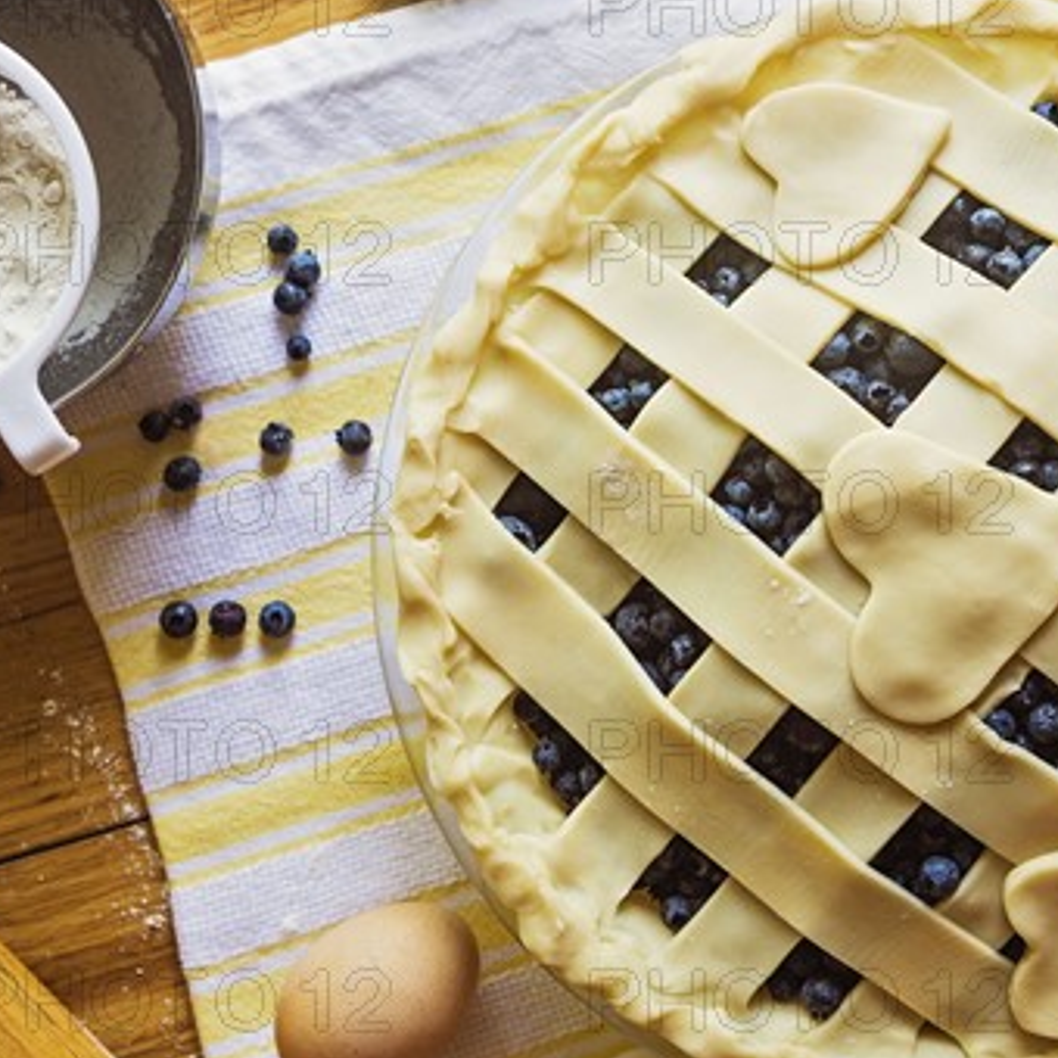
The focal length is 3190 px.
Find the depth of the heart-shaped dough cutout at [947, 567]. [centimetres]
about 74 centimetres

